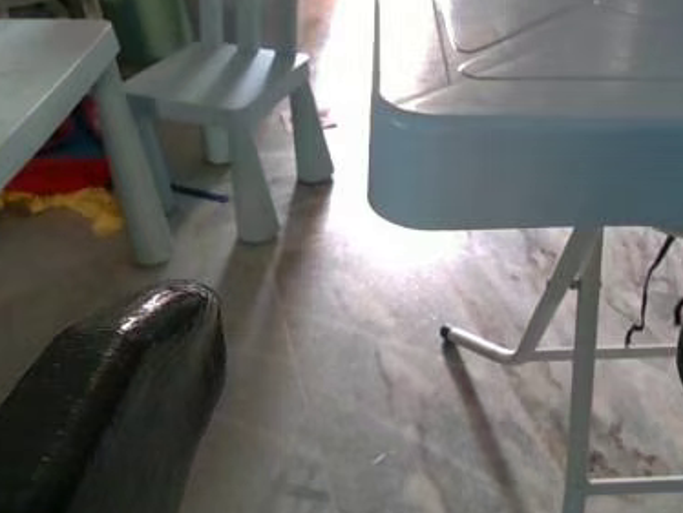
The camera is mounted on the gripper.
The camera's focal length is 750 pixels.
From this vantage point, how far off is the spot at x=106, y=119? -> 121.5 centimetres.
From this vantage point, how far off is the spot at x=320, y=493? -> 97.3 centimetres.
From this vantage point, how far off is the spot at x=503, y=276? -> 128.6 centimetres.
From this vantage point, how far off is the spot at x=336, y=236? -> 140.3 centimetres.
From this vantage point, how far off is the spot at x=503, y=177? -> 25.8 centimetres.
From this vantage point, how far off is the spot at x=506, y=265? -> 131.3 centimetres.
